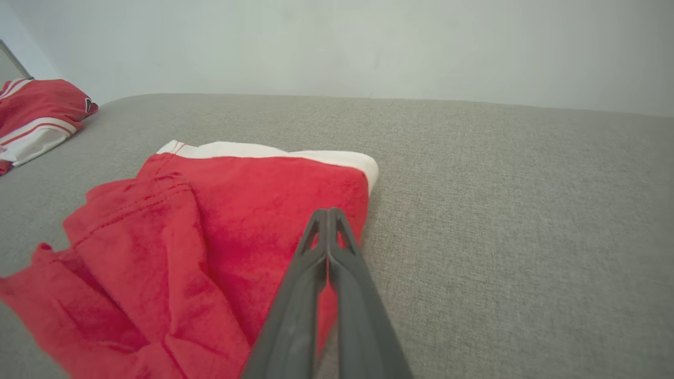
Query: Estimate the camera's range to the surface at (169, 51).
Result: 0.608 metres
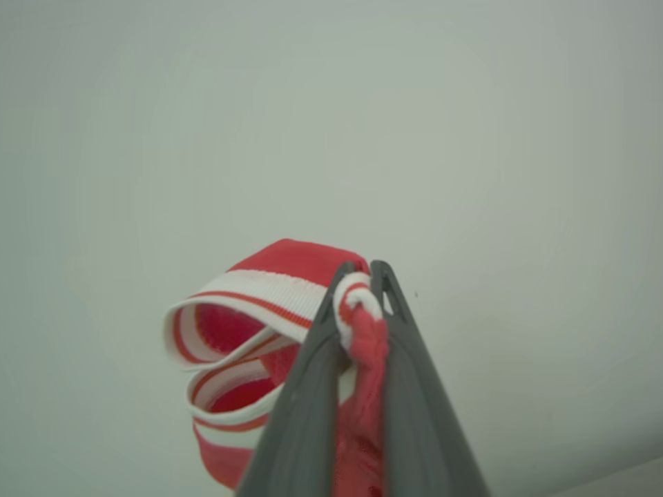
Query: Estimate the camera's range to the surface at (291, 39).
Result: 0.397 metres
